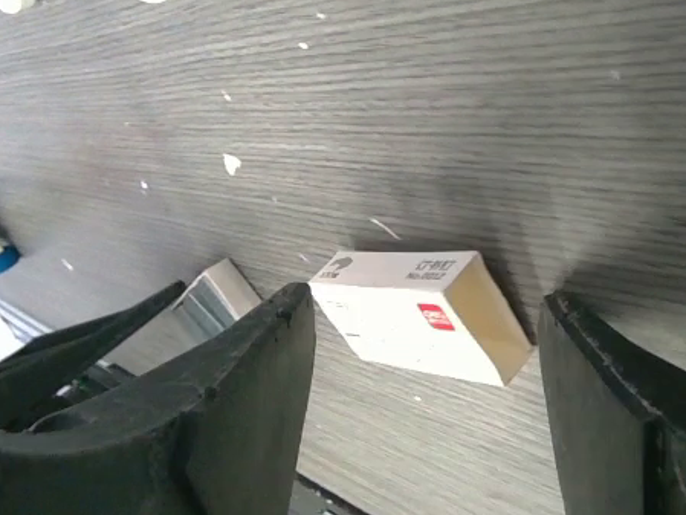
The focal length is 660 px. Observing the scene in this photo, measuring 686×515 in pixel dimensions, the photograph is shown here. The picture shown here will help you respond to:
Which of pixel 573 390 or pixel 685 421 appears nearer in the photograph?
pixel 685 421

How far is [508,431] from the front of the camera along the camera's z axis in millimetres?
191

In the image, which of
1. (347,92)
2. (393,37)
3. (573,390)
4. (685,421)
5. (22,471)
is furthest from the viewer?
(347,92)

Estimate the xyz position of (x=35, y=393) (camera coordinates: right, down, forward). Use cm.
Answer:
(-11.1, 5.0, 26.4)

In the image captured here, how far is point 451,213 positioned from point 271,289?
112mm

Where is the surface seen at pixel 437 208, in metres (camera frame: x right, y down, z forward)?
(0.023, -0.012, 0.155)

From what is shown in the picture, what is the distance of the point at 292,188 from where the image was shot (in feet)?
0.646

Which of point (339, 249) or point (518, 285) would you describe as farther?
point (339, 249)

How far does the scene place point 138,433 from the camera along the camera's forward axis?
0.236 ft

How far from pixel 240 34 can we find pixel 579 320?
0.111 m

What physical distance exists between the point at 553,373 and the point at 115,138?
206 mm

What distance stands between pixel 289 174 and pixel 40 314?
0.519m

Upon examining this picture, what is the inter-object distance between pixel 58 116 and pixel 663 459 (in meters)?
0.295

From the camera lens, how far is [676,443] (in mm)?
62

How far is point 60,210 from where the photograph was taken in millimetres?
390

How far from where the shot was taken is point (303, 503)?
0.390 meters

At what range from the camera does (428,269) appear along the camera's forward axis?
0.153 meters

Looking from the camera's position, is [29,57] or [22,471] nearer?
[22,471]

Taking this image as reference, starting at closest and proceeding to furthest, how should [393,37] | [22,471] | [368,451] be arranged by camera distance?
[22,471] → [393,37] → [368,451]

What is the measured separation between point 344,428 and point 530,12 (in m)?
0.208

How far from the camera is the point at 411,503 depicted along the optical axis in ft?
0.908

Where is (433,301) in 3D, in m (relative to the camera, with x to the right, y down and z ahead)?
(0.020, 0.010, 0.146)

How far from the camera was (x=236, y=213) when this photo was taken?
0.765ft
